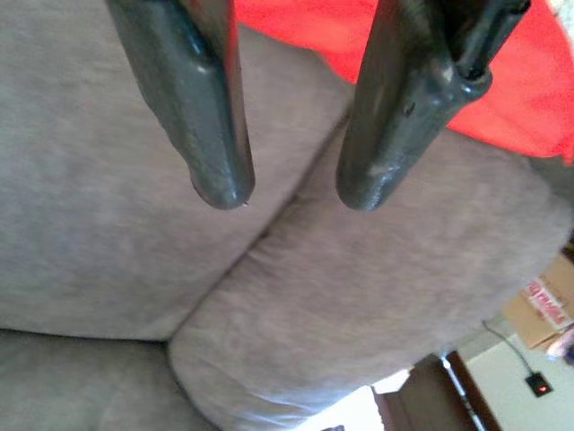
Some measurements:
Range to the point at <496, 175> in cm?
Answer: 31.5 cm
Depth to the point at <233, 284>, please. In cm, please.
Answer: 46.1 cm
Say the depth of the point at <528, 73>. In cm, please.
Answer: 27.0 cm
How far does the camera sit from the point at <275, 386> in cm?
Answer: 48.3 cm
